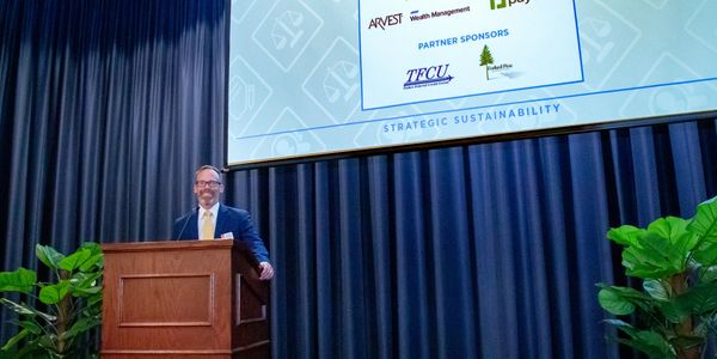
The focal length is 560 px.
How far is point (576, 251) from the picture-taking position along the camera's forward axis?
9.61 ft

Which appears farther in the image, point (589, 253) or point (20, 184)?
point (20, 184)

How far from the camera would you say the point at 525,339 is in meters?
2.93

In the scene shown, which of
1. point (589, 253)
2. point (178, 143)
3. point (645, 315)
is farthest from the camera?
point (178, 143)

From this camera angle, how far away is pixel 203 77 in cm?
379

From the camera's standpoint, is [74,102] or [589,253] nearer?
[589,253]

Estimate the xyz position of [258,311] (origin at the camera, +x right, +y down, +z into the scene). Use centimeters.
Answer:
(-41, 54, 232)

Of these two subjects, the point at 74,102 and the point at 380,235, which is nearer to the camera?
the point at 380,235

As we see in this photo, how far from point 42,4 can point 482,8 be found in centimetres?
336

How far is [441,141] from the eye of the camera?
8.82 feet

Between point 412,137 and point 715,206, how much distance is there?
4.21 ft

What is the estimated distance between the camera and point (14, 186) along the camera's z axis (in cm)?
389

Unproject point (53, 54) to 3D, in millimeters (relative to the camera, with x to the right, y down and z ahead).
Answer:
(-2255, -922, 4164)

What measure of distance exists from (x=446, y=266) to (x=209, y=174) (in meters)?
1.36

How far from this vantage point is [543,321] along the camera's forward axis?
9.41 ft

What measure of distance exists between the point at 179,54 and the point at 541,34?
2461mm

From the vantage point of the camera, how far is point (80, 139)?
405cm

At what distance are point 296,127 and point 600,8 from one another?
1.58 metres

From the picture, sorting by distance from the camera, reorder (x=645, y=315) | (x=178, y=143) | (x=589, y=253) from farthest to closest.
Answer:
(x=178, y=143) > (x=589, y=253) > (x=645, y=315)

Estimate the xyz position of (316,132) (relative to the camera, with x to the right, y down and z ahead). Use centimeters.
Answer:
(-22, -25, 293)

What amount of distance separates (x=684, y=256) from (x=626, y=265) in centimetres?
22

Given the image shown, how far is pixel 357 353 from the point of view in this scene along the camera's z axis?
3152mm

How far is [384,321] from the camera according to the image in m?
3.10
